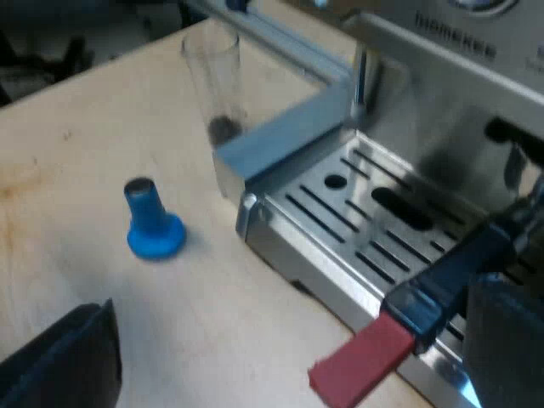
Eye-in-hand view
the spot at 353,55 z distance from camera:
25.9 inches
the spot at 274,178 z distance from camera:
17.5 inches
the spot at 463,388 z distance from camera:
12.6 inches
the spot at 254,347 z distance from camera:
15.7 inches
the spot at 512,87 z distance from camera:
7.8 inches
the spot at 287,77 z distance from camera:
25.0 inches
